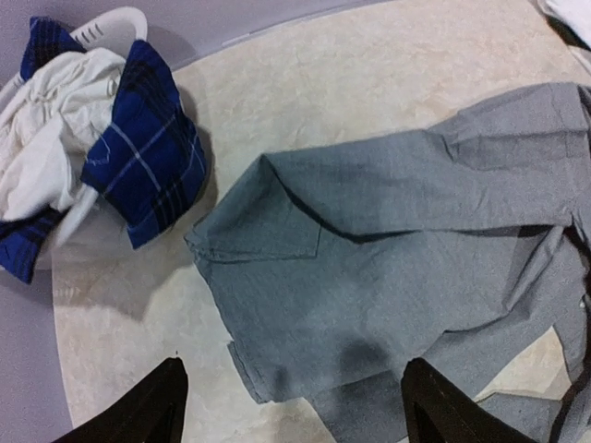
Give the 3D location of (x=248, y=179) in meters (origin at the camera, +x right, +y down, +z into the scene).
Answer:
(-0.039, -0.032, 0.272)

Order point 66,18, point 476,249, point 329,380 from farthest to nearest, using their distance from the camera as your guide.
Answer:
point 66,18 → point 476,249 → point 329,380

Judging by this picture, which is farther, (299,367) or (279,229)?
(279,229)

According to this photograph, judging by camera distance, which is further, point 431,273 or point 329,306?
point 329,306

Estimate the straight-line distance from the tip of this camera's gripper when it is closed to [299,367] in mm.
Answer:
159

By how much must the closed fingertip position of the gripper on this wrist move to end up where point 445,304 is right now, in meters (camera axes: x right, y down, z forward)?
(0.122, 0.018, 0.133)

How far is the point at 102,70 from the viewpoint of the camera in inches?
9.98

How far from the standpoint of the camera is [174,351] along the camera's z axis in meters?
0.29

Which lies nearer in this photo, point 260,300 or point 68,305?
point 260,300

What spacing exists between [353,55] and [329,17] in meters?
0.09

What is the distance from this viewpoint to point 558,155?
220 millimetres

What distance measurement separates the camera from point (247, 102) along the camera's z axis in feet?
1.19

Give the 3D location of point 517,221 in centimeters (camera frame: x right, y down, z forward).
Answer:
(19.2, 0.4, 22.2)

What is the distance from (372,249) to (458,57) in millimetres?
274

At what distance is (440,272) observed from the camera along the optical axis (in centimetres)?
23.6

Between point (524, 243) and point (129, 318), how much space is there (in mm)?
425

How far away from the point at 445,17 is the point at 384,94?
0.602 ft

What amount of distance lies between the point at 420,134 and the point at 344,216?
100mm

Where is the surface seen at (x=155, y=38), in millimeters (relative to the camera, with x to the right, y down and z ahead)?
(-202, -262, 381)

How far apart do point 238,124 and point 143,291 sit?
22.2cm

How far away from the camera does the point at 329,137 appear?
1.071 feet

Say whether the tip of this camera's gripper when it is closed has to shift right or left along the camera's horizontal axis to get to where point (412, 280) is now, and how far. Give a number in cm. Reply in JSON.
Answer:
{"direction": "right", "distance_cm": 9.7}

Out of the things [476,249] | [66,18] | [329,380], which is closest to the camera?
[329,380]

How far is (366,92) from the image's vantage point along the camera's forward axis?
13.16 inches

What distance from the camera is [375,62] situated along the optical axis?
1.133 feet

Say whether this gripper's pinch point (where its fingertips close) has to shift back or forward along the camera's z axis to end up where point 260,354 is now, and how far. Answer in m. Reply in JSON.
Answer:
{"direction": "forward", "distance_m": 0.160}

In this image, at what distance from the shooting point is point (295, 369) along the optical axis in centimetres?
23.4
